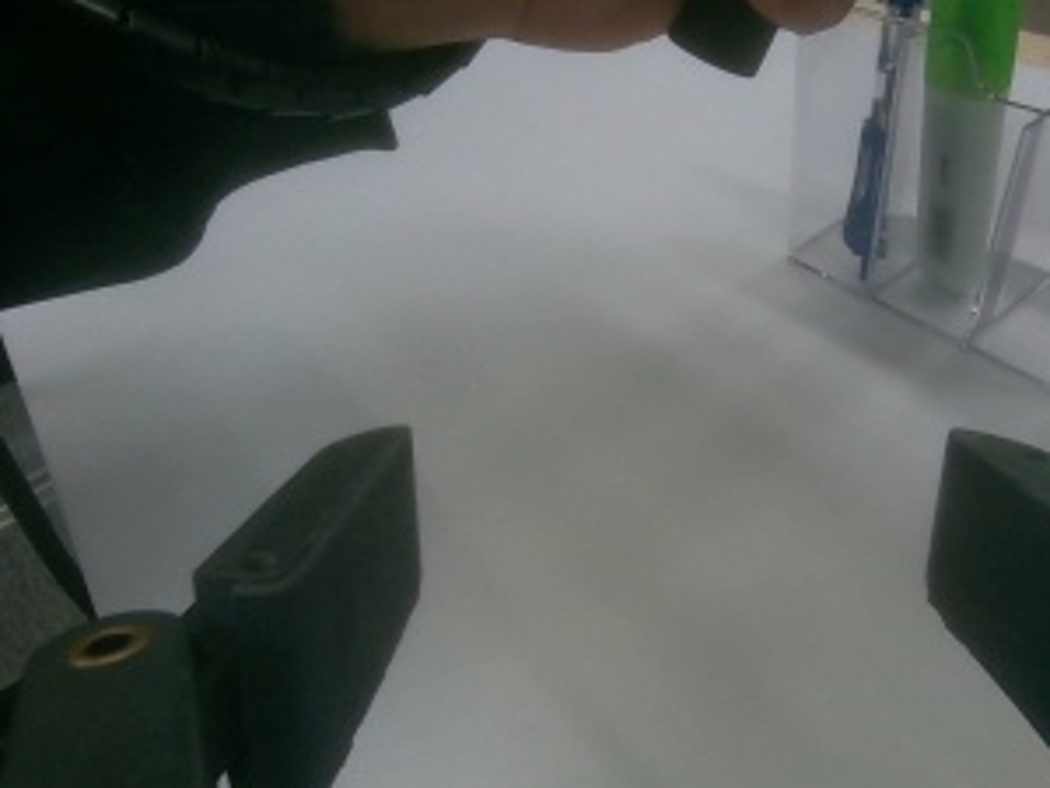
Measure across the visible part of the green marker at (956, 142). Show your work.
Real span ≈ 2.1 cm
Edges: (926, 139), (999, 148)
Span in the image = sqrt((999 - 926)^2 + (148 - 139)^2) = 74 px
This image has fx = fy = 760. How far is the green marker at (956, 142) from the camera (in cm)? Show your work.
Distance from the camera = focal length * real span / span in the image = 760 * 2.1 / 74 = 21.6 cm
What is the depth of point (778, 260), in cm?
31.3
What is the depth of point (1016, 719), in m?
0.176
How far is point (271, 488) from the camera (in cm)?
25.4
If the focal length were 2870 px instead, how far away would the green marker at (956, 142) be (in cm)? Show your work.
Distance from the camera = focal length * real span / span in the image = 2870 * 2.1 / 74 = 81.4 cm
